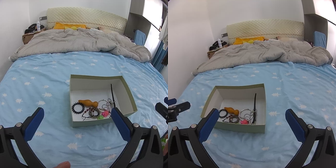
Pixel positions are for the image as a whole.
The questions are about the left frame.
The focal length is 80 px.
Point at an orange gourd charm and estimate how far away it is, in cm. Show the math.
Location: (88, 102)
Endpoints: (78, 101), (98, 105)
Size in the image = √((98 - 78)² + (105 - 101)²) = 20 px
Physical size ≈ 8.8 cm
Depth = focal length · physical size / size in the image = 80 · 8.8 / 20 = 35.2 cm
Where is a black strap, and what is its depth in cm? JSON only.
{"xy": [112, 94], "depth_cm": 34.0}
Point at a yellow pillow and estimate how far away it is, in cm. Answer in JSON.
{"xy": [69, 26], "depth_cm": 114.3}
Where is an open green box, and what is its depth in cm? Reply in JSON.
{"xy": [128, 91], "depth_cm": 28.0}
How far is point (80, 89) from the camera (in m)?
0.375
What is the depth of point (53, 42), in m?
0.686
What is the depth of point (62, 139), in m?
0.238
